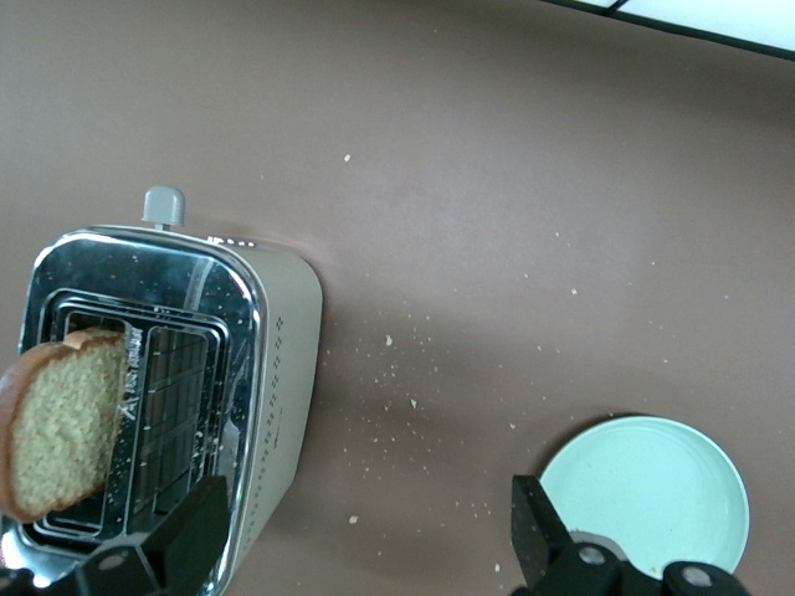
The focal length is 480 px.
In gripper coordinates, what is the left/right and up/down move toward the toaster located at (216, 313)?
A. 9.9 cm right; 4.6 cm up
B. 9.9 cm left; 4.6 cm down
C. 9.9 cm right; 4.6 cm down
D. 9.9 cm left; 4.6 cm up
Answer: D. 9.9 cm left; 4.6 cm up
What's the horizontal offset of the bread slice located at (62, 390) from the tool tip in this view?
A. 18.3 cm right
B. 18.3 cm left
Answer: B. 18.3 cm left
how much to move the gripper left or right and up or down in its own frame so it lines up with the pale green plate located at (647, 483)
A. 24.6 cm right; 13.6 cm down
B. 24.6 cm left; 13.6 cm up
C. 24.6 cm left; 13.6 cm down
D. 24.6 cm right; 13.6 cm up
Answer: A. 24.6 cm right; 13.6 cm down
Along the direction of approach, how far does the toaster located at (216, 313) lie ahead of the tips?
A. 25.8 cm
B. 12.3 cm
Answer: B. 12.3 cm
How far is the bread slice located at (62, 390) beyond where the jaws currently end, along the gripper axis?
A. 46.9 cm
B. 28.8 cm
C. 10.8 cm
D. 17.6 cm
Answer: C. 10.8 cm
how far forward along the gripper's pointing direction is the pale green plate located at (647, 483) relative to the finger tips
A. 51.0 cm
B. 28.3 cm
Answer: B. 28.3 cm
